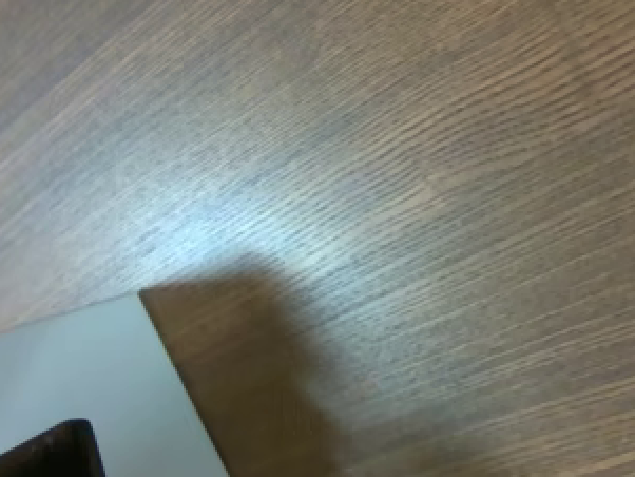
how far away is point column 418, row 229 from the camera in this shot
Around 28 cm.
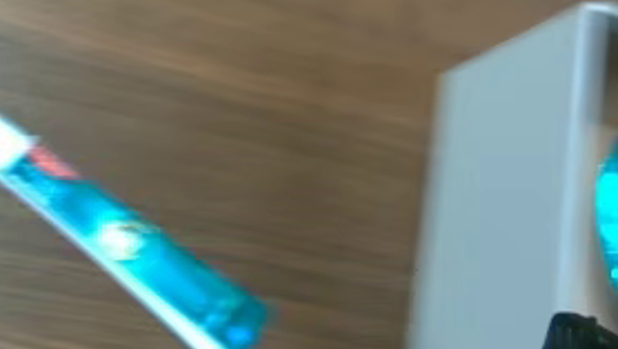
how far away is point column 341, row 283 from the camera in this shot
Around 33 cm.
